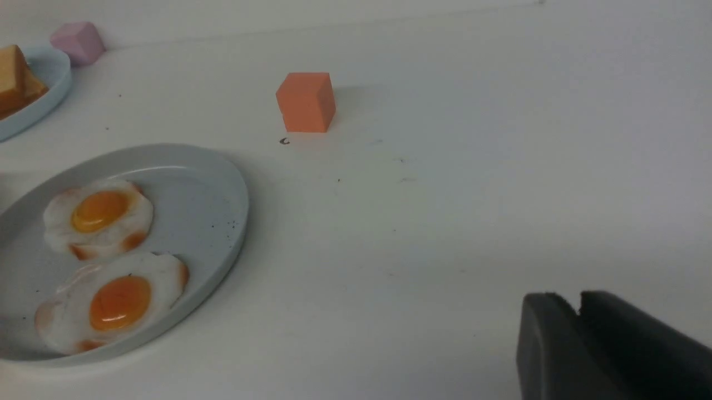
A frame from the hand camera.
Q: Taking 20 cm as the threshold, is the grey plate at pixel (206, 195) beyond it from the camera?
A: Yes.
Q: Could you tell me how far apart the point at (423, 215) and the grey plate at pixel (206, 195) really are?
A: 15.9 cm.
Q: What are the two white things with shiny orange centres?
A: They look like two fried eggs.
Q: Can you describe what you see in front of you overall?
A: I see a pale tabletop with a grey plate of fried eggs on the left and part of a light blue plate holding toast behind it. An orange block and a pink block sit towards the back. Dark gripper fingers show at the lower right, and much of the table is empty.
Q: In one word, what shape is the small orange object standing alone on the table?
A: Cube
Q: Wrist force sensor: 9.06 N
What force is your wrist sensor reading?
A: 9.06 N
